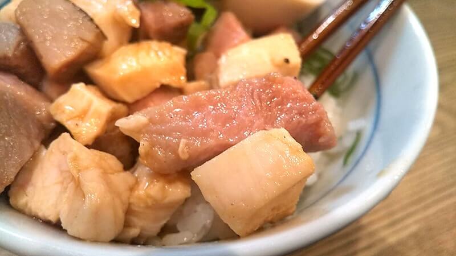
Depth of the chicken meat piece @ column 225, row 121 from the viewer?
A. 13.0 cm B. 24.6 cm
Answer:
A
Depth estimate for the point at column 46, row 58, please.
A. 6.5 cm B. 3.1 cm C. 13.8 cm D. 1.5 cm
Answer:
C
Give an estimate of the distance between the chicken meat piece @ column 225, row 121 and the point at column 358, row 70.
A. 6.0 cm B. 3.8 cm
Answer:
A
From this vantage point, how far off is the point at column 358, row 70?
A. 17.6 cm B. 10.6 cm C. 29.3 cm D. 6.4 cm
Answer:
A
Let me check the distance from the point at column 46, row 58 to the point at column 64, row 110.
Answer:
1.2 cm
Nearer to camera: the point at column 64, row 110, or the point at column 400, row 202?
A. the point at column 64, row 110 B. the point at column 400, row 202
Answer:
A
